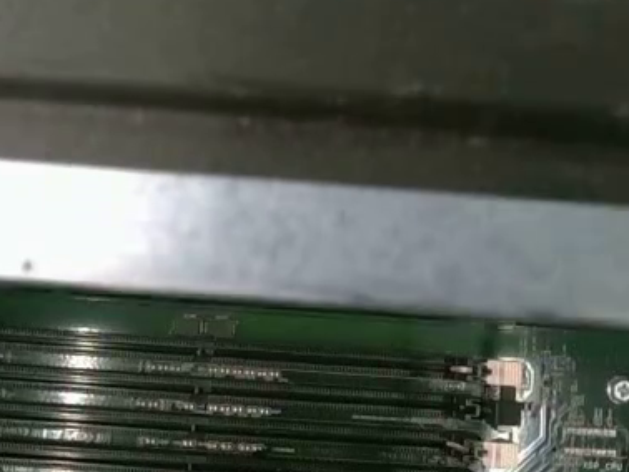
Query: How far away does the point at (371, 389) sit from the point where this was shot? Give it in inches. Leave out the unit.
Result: 7.1
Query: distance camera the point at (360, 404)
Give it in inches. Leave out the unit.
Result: 7.0
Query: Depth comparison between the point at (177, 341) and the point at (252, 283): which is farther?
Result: point at (177, 341)
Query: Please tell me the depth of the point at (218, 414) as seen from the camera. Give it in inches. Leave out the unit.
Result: 6.9
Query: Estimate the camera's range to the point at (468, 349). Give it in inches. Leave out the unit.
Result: 7.2
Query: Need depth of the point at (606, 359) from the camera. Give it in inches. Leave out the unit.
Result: 7.4
